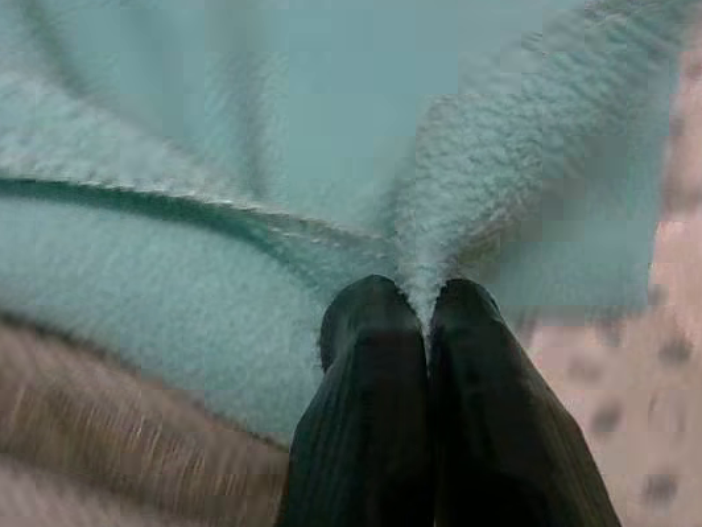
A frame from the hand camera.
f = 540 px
The point at 283,127 lies at roughly 107 mm from the camera.
From the point at 411,173 to the point at 197,227 it is 38 mm.
The depth at the point at 203,423 is 84 mm.
The actual distance between the point at 203,423 and the point at 490,163 is close to 64 mm.
Measured from the camera, the point at 411,173 is 94 mm away.
